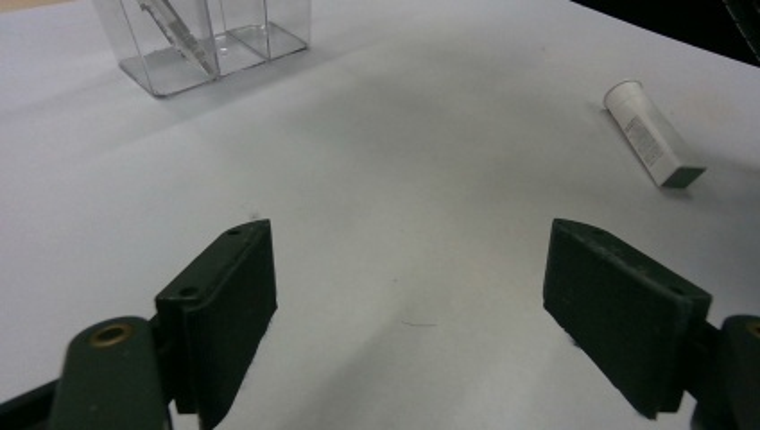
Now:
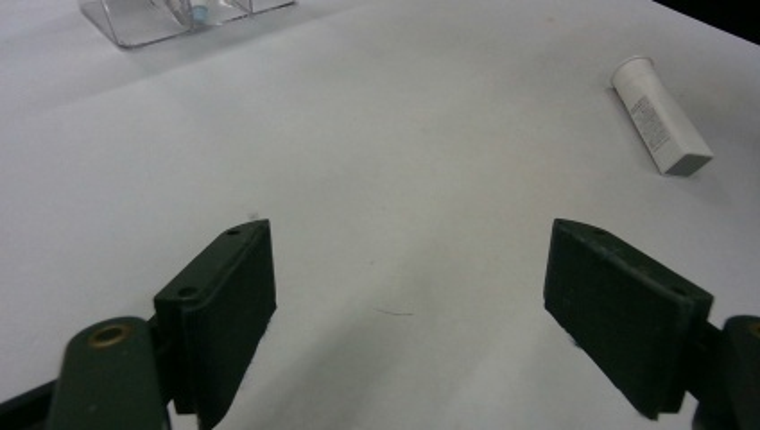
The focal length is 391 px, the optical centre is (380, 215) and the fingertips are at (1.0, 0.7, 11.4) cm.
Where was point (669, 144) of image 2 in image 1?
[663, 159]
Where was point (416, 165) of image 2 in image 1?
[425, 187]
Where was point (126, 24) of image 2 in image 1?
[160, 75]
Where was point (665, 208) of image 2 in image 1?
[665, 218]
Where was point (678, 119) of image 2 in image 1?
[669, 135]
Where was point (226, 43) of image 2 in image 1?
[249, 88]
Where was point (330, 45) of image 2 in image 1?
[342, 84]
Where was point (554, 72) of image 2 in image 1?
[550, 97]
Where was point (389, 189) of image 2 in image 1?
[402, 208]
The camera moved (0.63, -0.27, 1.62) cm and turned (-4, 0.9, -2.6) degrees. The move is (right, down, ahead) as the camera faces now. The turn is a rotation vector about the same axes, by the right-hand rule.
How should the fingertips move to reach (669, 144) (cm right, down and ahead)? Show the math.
In image 1: (663, 159)
Lens distortion: small
Without the rotation = (663, 159) rotated by (4, -0.9, 2.6) degrees = (660, 144)
Shift in x = 660 − 669 = -9 px, too small to triangulate
Depth by eye ≈ 22.3 cm
Right of the camera ≈ 16.7 cm
Down from the camera ≈ -4.1 cm
Offset = (right, down, depth) − fingertips = (16.7, -4.1, 22.3) − (1.0, 0.7, 11.4) = (15.7, -4.8, 10.9) cm
Between the fingers? no
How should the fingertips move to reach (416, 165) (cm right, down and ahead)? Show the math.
In image 1: (425, 187)
Lens distortion: small
Without the rotation = (425, 187) rotated by (4, -0.9, 2.6) degrees = (421, 161)
Shift in x = 421 − 416 = 5 px, too small to triangulate
Depth by eye ≈ 20.1 cm
Right of the camera = (x − centre x) × depth ÷ focal length = (416 − 380) × 20.1 ÷ 391 = 1.9 cm
Down from the camera = (y − centre y) × depth ÷ focal length = (165 − 215) × 20.1 ÷ 391 = -2.6 cm
Offset = (right, down, depth) − fingertips = (1.9, -2.6, 20.1) − (1.0, 0.7, 11.4) = (0.9, -3.3, 8.7) cm
Between the fingers? no
